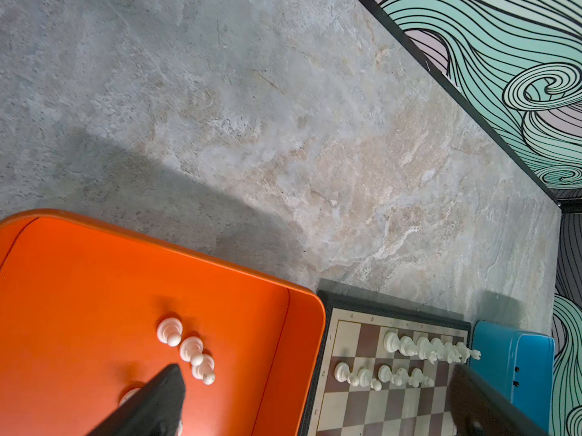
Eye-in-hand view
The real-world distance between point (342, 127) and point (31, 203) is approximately 24.7 cm.
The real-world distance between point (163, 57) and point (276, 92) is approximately 8.9 cm.
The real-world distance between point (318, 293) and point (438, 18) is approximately 35.8 cm.
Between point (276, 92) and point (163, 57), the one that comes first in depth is point (163, 57).
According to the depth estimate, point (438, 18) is 34.3 cm from the camera.
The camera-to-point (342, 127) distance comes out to 29.0 cm.
